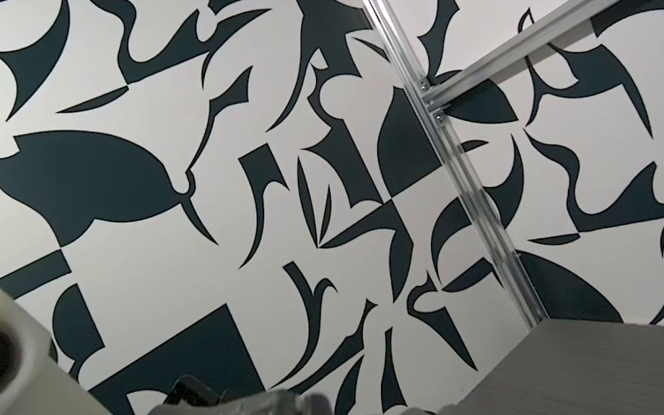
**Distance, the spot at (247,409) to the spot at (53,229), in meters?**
0.594 m.

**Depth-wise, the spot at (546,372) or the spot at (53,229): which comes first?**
The spot at (53,229).

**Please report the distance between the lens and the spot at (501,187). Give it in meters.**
0.850 m.

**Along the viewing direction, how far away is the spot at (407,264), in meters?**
0.841 m.

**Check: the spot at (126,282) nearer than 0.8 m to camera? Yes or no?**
Yes.

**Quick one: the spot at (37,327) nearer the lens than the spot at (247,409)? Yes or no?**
No.

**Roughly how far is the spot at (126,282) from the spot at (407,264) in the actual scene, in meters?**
0.442 m.

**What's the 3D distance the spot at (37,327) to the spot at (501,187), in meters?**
0.792 m.

